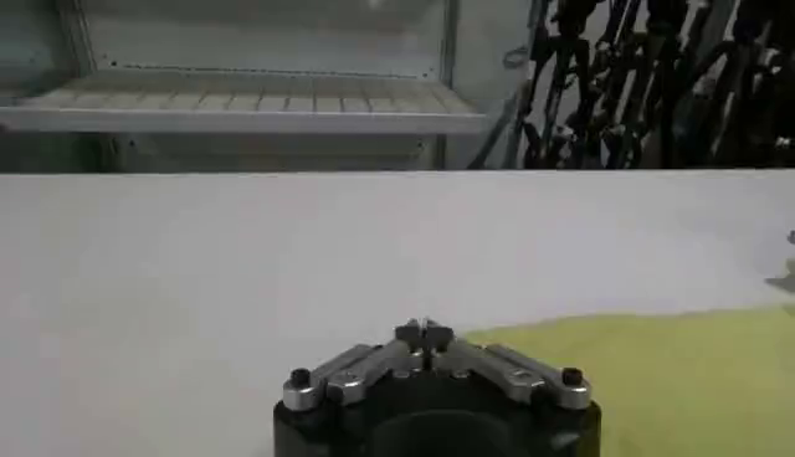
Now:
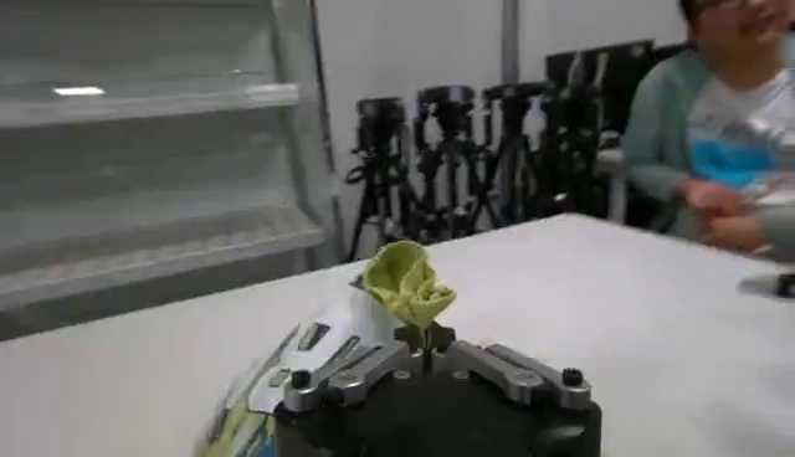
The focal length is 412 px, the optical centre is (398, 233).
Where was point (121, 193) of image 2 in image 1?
[250, 21]
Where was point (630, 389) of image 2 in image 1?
out of view
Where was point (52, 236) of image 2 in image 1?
[175, 59]
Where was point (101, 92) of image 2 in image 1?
out of view
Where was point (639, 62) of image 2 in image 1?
out of view
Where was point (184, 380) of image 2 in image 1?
[449, 312]
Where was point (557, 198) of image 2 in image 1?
[779, 142]
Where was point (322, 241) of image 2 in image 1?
[479, 130]
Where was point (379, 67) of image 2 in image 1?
out of view
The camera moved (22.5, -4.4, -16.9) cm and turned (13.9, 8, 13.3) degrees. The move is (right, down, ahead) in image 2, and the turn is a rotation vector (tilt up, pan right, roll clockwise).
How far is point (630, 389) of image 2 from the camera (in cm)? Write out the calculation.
Same point in image 1: out of view, so can't triangulate
Estimated depth ≈ 33.7 cm
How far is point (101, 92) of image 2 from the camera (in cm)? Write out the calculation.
Same point in image 1: out of view, so can't triangulate
Estimated depth ≈ 114.5 cm
